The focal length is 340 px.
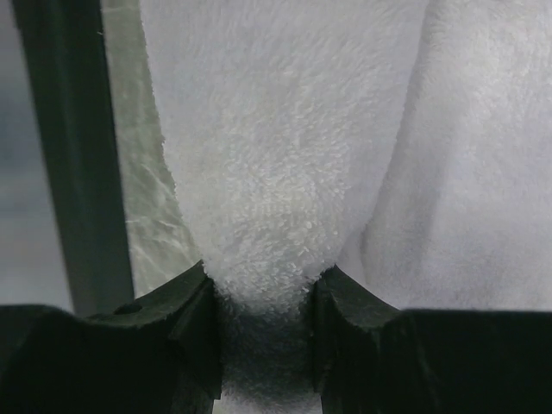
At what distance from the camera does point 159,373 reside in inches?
2.42

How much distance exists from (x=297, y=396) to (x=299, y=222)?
2.33 inches

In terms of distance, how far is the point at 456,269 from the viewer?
141mm

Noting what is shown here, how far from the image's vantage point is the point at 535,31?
0.359 ft

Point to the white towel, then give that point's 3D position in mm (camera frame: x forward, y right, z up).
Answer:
[263, 284], at (96, -6, -22)

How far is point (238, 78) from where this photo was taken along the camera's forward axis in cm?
8.7

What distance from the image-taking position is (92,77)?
254mm

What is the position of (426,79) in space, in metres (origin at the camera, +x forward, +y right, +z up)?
(0.129, 0.055, 0.048)

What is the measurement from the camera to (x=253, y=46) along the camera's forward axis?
0.085 metres

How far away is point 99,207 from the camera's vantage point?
0.947 feet

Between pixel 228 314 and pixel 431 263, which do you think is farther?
pixel 431 263

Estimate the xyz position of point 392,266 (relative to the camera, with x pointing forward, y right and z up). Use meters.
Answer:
(0.154, 0.050, -0.028)

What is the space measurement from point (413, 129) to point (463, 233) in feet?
0.153

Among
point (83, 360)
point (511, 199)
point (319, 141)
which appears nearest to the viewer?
point (83, 360)

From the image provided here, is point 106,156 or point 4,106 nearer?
point 106,156

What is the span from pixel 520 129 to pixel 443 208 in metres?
0.039

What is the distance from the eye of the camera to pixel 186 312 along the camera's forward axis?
77 mm

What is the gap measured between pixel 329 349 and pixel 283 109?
60 millimetres
